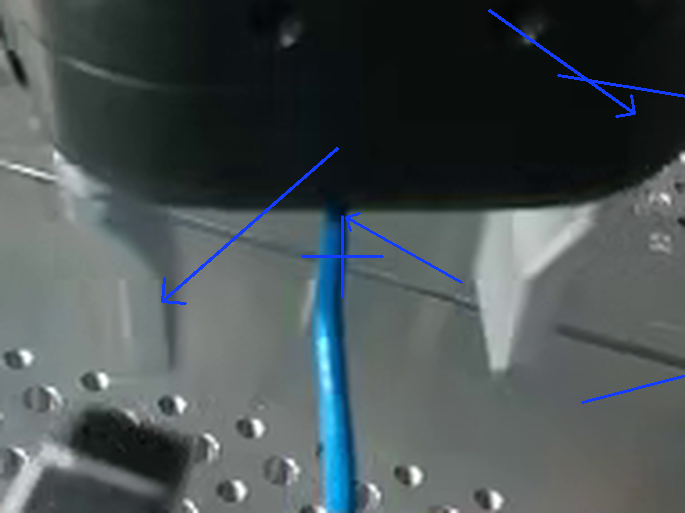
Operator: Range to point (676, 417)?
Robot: approximately 307mm
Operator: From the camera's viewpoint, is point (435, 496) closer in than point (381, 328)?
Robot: yes
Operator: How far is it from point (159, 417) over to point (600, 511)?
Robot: approximately 112mm
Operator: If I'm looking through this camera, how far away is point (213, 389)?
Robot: approximately 274mm
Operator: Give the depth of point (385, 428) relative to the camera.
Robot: approximately 279mm
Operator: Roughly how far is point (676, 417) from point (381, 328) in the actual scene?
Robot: approximately 84mm
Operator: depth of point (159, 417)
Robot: approximately 263mm
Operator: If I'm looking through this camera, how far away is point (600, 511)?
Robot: approximately 275mm
